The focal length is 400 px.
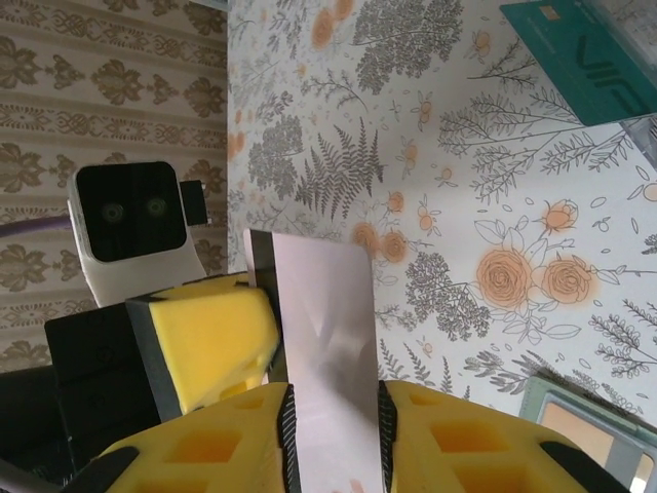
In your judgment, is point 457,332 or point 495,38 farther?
point 457,332

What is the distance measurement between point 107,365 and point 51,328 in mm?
23

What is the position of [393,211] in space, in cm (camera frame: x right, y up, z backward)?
(5.5, 3.1, -35.5)

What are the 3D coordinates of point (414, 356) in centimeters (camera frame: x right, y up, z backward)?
(7.1, -9.4, -34.1)

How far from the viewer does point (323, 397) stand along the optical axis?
4.17 inches

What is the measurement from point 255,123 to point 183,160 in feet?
0.616

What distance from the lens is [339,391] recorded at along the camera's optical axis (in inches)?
4.02

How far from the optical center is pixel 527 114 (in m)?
0.254

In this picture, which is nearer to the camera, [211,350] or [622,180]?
[211,350]

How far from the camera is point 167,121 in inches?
26.35

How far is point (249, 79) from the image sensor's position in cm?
58.6

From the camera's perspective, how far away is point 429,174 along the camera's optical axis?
0.321m

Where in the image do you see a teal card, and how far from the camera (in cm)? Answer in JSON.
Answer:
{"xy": [585, 51], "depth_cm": 20.3}

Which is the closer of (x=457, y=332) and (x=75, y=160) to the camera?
(x=457, y=332)

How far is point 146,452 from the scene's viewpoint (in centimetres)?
6.3

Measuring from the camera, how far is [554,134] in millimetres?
240

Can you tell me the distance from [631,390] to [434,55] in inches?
10.22

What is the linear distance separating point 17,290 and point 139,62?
1.280 feet
